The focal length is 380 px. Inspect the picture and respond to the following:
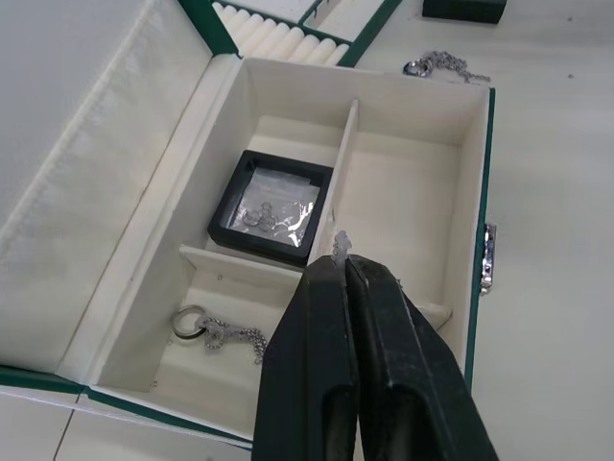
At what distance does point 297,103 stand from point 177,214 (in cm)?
12.4

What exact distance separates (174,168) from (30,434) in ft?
0.597

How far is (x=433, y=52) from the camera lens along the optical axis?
0.325m

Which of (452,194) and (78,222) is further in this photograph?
(452,194)

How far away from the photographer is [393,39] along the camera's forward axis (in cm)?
33.8

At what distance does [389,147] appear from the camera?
0.911 feet

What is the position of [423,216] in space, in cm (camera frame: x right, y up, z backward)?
(7.6, 0.8, -25.2)

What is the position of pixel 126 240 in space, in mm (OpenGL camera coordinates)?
(-102, -6, -208)

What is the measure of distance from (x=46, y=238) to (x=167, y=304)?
71mm

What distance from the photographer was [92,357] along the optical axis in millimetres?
181

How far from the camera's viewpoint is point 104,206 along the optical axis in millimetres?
197

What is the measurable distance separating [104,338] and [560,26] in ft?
1.370

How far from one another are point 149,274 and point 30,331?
57 millimetres

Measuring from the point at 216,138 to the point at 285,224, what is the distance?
70 mm

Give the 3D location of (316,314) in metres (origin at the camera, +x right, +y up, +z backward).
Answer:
(0.001, -0.015, -0.069)

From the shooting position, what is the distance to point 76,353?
183 mm

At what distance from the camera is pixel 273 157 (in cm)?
26.6

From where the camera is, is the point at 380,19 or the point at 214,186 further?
the point at 380,19

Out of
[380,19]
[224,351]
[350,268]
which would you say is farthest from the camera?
[380,19]

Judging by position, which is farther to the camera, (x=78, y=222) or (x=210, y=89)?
(x=210, y=89)

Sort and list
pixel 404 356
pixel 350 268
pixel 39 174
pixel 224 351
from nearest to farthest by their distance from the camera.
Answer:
pixel 404 356, pixel 350 268, pixel 39 174, pixel 224 351

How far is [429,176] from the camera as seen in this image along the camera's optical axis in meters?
0.264

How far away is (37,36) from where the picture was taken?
160mm
